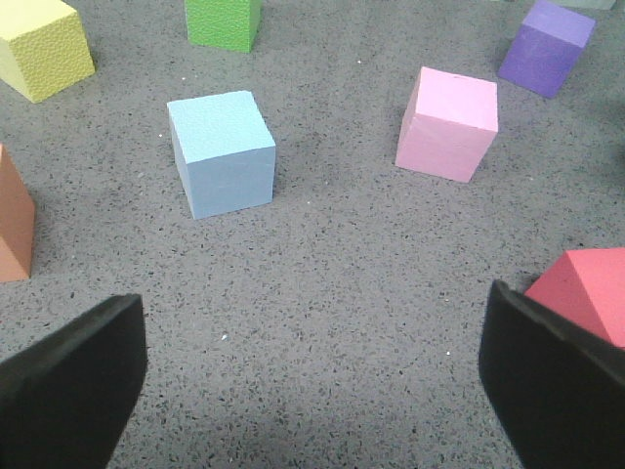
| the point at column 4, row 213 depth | 0.276 metres |
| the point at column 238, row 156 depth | 0.311 metres |
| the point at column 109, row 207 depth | 0.343 metres |
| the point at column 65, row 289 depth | 0.302 metres |
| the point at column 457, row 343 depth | 0.311 metres |
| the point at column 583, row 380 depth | 0.073 metres |
